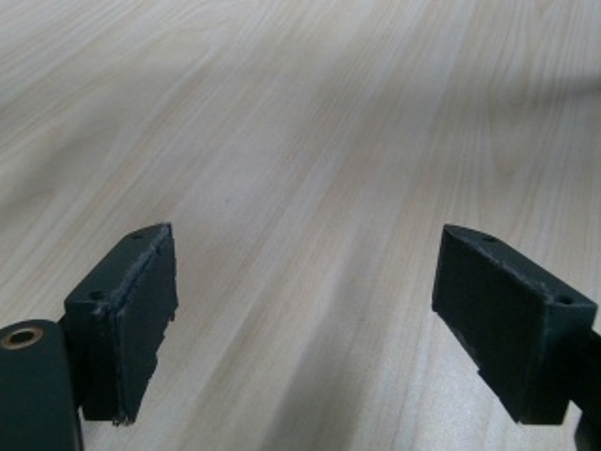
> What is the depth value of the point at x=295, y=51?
22.3 cm from the camera.
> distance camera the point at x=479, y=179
Roughly 18.4 cm from the viewpoint.
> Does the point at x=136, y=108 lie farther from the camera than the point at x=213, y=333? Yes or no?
yes
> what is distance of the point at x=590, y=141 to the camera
The point at x=590, y=141 sits about 20.4 cm away.
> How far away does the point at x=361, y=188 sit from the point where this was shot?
Its depth is about 17.5 cm.
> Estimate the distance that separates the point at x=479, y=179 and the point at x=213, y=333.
I get 13.1 cm.
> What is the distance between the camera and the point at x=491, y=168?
18.8 cm or so.
